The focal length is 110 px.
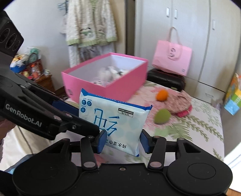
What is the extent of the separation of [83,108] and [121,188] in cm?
14.2

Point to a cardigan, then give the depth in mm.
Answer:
(90, 22), 813 mm

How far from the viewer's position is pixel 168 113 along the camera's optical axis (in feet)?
0.996

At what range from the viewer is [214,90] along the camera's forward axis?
0.837 meters

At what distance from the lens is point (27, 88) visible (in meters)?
0.108

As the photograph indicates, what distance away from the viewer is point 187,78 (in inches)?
37.18

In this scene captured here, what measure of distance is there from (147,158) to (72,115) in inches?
7.75

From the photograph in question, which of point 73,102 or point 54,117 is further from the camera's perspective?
point 73,102

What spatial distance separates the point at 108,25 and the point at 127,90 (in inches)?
39.96

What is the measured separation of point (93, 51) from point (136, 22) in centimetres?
73.8

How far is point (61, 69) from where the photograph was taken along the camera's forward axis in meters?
1.427

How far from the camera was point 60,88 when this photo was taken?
1.520 meters

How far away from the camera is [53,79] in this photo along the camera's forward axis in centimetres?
136.8

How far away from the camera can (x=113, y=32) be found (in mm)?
1013

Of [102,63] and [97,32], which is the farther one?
[97,32]

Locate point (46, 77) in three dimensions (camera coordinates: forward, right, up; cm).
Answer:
(97.9, -80.4, 31.5)

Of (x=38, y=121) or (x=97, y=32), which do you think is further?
(x=97, y=32)

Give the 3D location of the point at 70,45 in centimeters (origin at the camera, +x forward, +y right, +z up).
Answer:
(85.7, -48.2, 57.2)
